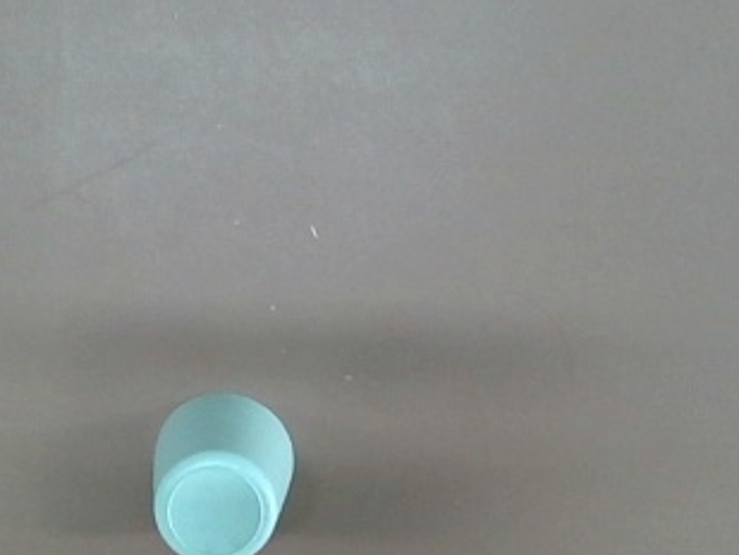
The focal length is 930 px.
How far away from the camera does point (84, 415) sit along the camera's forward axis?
48.5 centimetres

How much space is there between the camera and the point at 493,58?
491 millimetres

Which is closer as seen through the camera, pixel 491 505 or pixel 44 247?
pixel 44 247

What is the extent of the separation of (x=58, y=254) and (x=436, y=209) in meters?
0.199

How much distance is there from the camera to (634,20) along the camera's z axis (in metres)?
0.497

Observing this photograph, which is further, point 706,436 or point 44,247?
point 706,436

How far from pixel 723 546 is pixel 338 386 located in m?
0.240

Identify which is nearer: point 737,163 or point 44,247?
point 44,247

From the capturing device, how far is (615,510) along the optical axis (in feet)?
1.717

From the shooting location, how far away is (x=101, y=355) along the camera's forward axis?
484 millimetres

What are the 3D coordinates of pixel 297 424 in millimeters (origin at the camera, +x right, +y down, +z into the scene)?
(-40, 81, 499)

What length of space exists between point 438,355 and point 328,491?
96 millimetres

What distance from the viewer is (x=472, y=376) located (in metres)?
0.507

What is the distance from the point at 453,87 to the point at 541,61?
0.154ft

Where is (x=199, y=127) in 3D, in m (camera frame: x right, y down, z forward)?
(-0.088, -0.076, 0.478)

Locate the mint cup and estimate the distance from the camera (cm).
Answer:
(226,479), 41.1 cm

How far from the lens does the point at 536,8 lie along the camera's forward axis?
49.0 centimetres

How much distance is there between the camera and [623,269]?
50.9 centimetres
